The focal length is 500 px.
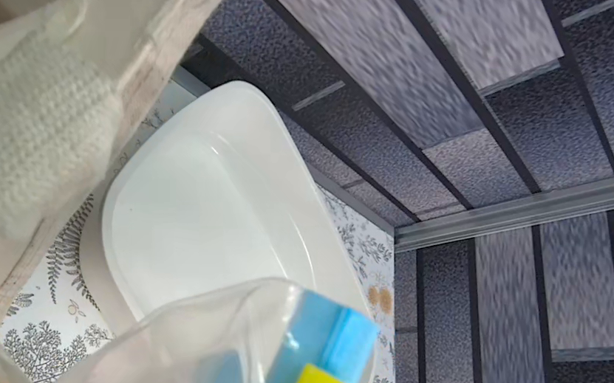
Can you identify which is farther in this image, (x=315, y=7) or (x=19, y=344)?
(x=315, y=7)

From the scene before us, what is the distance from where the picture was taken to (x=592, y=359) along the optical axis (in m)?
0.77

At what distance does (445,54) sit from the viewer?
0.61 m

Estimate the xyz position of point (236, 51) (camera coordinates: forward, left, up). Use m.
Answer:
(0.579, 0.082, 0.142)

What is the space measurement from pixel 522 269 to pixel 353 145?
34.1 centimetres

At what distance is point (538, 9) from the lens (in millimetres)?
570

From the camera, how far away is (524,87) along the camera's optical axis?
2.187 ft

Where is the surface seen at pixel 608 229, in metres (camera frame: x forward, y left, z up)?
(0.834, -0.410, -0.061)

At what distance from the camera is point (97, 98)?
0.10 meters

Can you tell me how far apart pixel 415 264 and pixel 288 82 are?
0.47 m

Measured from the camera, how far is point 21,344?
0.32 m

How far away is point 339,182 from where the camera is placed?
0.83m

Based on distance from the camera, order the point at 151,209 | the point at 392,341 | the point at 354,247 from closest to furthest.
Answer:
1. the point at 151,209
2. the point at 354,247
3. the point at 392,341

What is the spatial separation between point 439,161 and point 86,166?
2.395 feet

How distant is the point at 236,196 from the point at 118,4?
450mm

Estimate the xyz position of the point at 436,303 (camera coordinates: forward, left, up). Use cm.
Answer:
(91.4, -21.1, -18.5)

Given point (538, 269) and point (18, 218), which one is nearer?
point (18, 218)

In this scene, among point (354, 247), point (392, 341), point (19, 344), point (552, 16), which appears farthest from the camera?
point (392, 341)

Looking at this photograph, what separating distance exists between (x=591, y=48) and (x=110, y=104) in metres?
0.61

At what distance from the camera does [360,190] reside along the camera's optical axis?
2.799ft

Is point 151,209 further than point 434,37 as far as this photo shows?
No

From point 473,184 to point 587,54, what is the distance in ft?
0.84

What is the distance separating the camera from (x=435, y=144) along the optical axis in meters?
0.76
